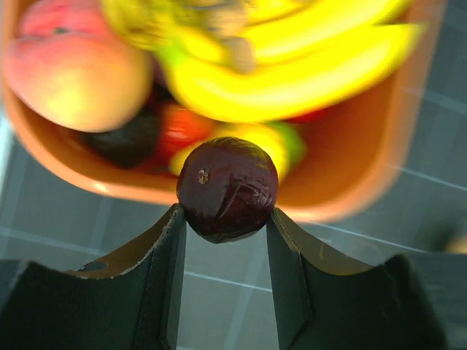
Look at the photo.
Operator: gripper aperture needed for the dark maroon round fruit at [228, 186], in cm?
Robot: It measures about 4.8cm.
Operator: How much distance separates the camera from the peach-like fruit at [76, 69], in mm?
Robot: Depth: 157mm.
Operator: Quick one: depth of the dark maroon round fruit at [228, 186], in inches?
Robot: Approximately 4.9in.
